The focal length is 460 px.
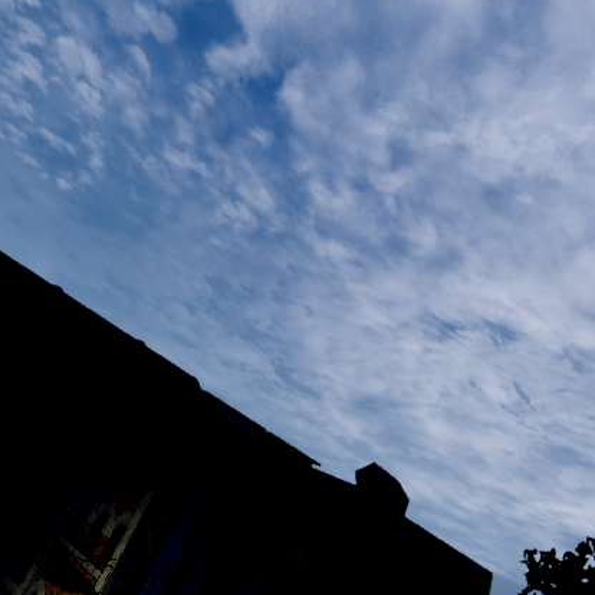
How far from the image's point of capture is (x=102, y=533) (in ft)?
47.9

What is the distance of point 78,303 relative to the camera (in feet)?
72.3

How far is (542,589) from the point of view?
18.4 feet

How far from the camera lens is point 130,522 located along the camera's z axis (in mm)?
14243

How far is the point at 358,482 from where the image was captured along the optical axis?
1004cm

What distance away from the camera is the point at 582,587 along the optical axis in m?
4.49

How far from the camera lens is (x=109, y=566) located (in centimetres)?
1344

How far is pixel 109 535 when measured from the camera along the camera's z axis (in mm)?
14392

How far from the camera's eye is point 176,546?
12.5 meters
